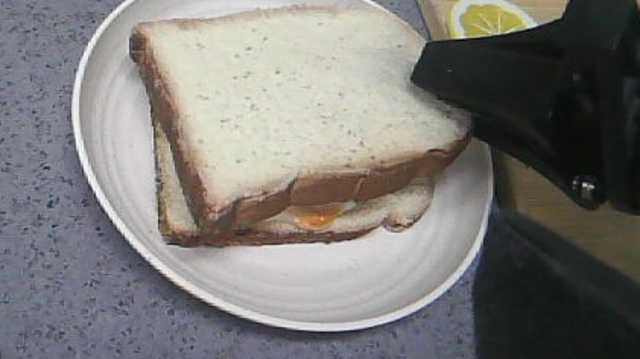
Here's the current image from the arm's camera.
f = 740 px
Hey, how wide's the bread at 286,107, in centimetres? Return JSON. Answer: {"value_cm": 11.6}
